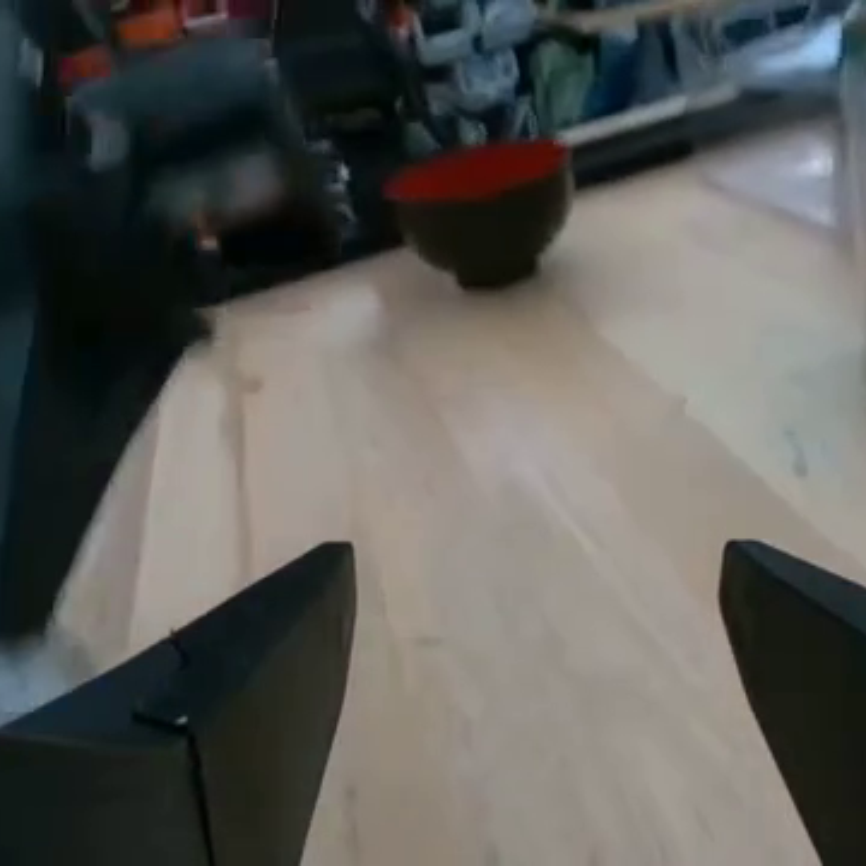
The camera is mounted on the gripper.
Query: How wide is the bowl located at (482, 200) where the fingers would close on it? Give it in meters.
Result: 0.099 meters
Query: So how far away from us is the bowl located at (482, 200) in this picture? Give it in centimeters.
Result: 42.5 centimeters
